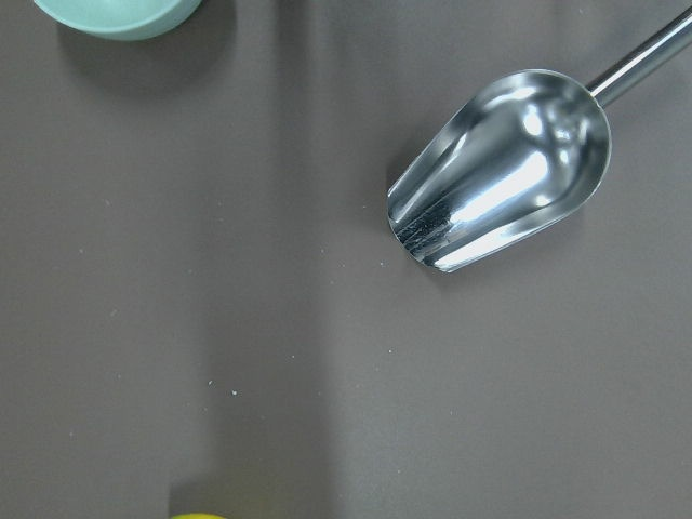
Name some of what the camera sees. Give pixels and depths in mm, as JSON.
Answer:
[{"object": "metal scoop", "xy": [503, 169], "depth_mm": 329}]

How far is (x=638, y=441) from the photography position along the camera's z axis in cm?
34.8

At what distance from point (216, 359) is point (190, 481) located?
93mm

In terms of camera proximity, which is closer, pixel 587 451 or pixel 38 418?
pixel 587 451

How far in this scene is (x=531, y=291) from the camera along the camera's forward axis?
1.153 ft

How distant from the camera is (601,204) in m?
0.347

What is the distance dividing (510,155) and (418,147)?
0.064 m

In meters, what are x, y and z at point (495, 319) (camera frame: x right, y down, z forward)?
(0.105, 0.044, 0.353)

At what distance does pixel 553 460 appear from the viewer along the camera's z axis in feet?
1.154

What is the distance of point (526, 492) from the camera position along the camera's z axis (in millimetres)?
353

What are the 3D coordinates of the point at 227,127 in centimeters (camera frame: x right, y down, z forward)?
(-8.7, -9.5, 36.5)

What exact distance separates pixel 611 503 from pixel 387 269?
0.227 meters

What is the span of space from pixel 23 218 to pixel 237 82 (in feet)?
0.629

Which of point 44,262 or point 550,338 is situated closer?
point 550,338

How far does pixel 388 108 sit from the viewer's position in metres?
0.357

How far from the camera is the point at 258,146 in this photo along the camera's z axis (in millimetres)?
363

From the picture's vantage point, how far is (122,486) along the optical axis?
1.225 feet

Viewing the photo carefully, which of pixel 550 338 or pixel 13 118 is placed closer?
pixel 550 338
